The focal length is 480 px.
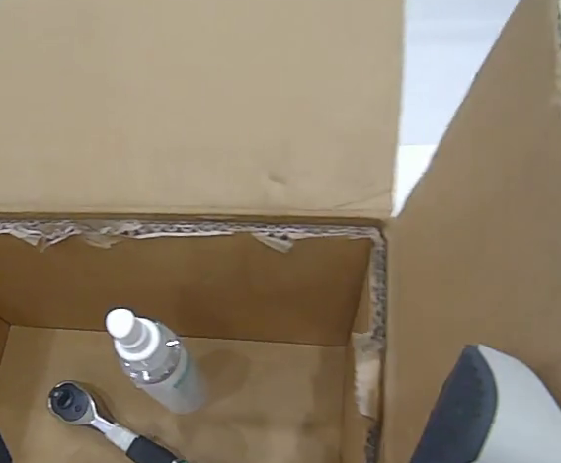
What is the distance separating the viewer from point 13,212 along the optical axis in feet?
0.827

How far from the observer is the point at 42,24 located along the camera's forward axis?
274 millimetres

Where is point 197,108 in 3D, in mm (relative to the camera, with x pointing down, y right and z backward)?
(-60, -44, -257)

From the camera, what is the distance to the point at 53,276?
0.308 metres

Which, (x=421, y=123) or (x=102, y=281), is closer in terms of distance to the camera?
(x=102, y=281)

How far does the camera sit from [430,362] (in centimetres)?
16.6

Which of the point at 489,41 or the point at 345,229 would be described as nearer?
the point at 345,229

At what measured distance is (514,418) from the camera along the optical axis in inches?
3.19

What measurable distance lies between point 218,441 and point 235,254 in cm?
15.5

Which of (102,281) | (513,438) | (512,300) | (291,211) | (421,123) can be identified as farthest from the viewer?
(421,123)

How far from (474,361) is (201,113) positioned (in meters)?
0.198

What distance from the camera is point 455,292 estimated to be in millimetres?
157

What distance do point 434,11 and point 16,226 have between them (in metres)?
1.609

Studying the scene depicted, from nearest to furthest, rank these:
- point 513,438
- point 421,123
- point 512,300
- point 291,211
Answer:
point 513,438 < point 512,300 < point 291,211 < point 421,123

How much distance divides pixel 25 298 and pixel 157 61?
0.202 m

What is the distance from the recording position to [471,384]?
0.302ft

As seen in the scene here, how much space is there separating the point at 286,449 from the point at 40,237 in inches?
8.54

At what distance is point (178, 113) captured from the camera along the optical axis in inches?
10.13

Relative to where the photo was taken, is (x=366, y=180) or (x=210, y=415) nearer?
(x=366, y=180)

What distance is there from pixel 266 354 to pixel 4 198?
21.1cm

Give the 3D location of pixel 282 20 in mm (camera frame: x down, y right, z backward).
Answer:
(-105, 0, -266)

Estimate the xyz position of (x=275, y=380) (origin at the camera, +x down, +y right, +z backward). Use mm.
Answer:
(117, -5, -351)

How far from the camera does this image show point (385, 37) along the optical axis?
0.860ft
